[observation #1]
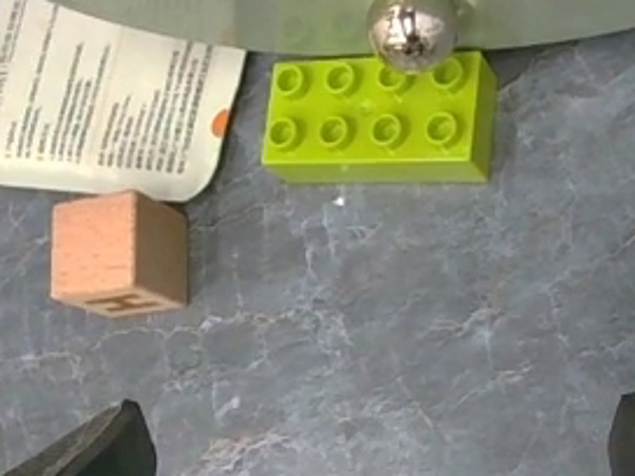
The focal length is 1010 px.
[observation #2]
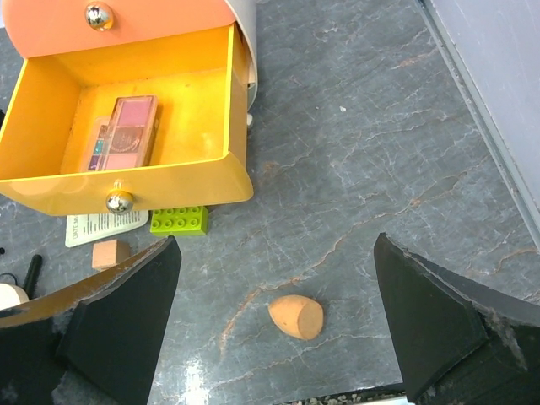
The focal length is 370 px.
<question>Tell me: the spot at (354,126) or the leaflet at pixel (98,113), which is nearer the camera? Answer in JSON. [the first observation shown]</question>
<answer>{"answer": "spot at (354,126)"}</answer>
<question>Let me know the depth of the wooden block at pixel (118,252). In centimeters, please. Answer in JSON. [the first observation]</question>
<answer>{"answer_cm": 29.8}</answer>
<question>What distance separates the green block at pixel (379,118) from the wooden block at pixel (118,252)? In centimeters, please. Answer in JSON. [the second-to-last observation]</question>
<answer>{"answer_cm": 8.5}</answer>
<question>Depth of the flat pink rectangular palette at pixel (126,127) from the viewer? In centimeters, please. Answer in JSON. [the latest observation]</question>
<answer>{"answer_cm": 37.7}</answer>
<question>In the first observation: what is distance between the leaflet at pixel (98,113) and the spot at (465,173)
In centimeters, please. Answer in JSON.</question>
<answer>{"answer_cm": 13.4}</answer>
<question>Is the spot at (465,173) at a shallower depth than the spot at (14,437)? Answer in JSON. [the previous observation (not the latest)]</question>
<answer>{"answer": true}</answer>
